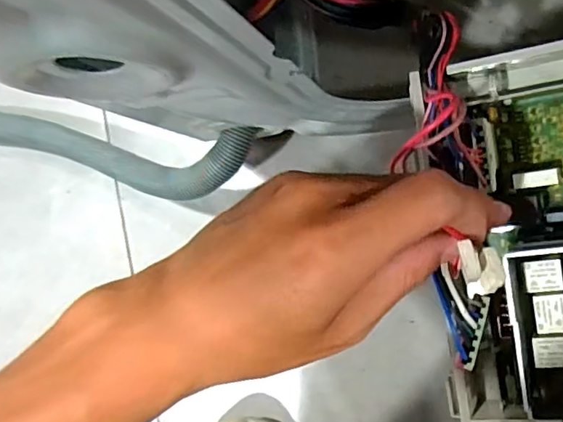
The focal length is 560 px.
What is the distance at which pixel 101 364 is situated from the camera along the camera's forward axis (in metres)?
0.207

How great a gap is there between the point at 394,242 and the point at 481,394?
0.152 meters

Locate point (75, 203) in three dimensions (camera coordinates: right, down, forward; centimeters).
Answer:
(-17.5, -0.5, 55.4)

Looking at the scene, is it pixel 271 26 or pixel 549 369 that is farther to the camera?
pixel 271 26

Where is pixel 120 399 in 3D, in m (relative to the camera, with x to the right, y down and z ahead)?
(-0.051, 0.064, 0.203)

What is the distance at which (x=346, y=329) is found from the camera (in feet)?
0.676

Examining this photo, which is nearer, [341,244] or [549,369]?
[341,244]

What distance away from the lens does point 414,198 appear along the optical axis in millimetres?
180

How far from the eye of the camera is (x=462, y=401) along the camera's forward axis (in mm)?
271

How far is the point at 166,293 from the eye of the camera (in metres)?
0.212

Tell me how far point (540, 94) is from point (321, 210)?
5.32 inches

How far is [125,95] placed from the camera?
0.229 m

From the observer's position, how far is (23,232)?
0.576m

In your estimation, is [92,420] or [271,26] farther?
[271,26]

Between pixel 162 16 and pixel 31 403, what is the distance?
5.21 inches

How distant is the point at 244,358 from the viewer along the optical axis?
0.201 m

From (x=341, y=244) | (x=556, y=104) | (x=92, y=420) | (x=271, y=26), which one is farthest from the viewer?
(x=271, y=26)

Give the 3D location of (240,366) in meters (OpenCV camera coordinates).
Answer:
(-0.013, 0.055, 0.204)

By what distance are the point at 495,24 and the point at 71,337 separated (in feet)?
1.229

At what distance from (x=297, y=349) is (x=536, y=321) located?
12.4cm

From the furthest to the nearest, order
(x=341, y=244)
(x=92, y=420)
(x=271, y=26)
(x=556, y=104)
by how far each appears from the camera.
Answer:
1. (x=271, y=26)
2. (x=556, y=104)
3. (x=92, y=420)
4. (x=341, y=244)

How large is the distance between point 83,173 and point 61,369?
0.366 m

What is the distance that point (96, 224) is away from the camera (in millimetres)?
551
